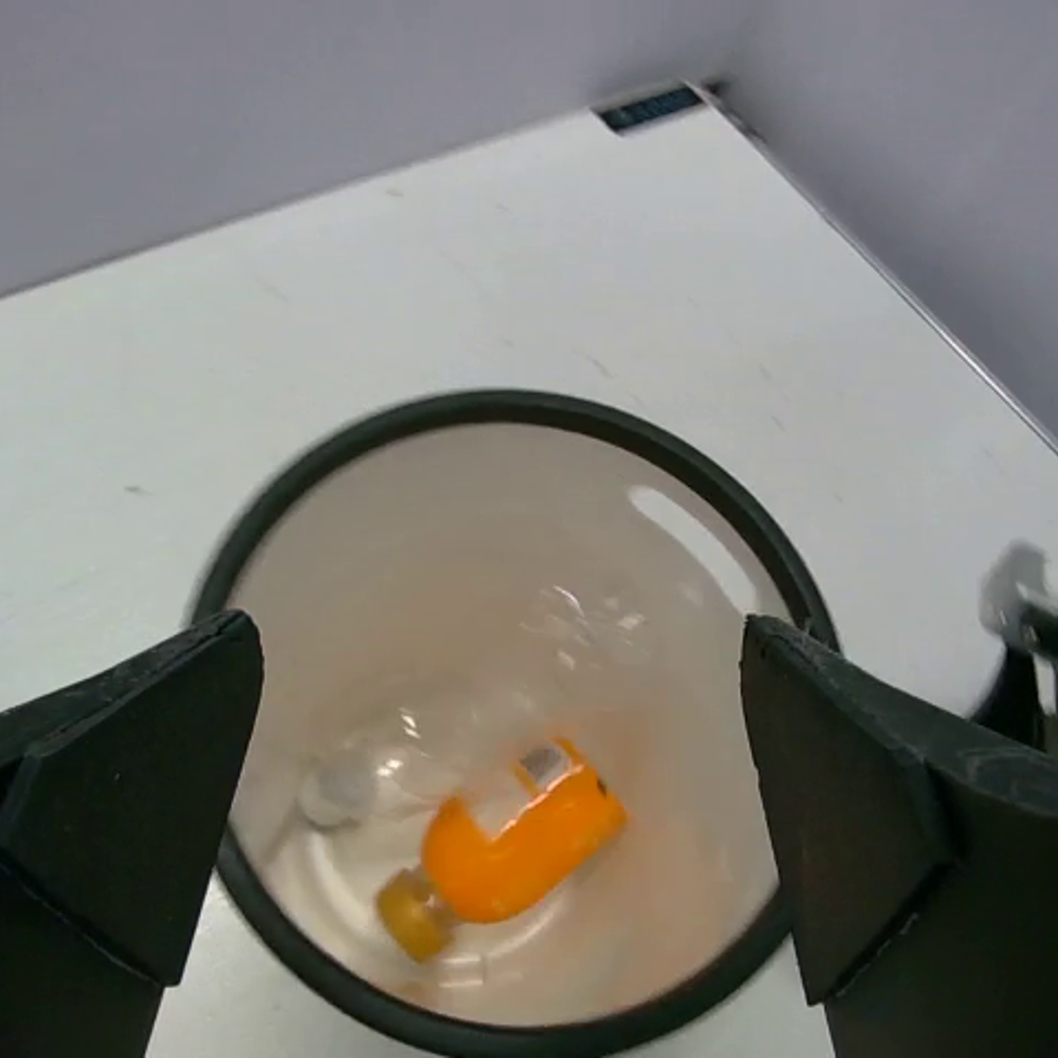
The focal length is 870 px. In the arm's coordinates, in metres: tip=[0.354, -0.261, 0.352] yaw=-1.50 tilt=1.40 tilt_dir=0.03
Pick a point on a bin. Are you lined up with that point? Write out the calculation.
Bin: pixel (501, 408)
Where the gripper would land if lowered vertically: (385, 889)
Offset right in the picture ≈ 0.014 m
Offset up in the picture ≈ 0.117 m
Picture right, in the arm's axes = (cos(yaw), sin(yaw)) = (cos(-1.50), sin(-1.50)) = (0.071, -0.997)
Picture up, in the arm's axes = (-sin(yaw), cos(yaw)) = (0.997, 0.071)
Move = offset right · picture right + offset up · picture up = 0.014 · (0.071, -0.997) + 0.117 · (0.997, 0.071) = (0.118, -0.006) m
Goal = tip + move = (0.354, -0.261) + (0.118, -0.006) = (0.472, -0.267) m
Distance to move = √(0.118² + (-0.006)²) = 0.118 m
Lined up (within 0.02 m)? 0.118 ≥ 0.02, so no
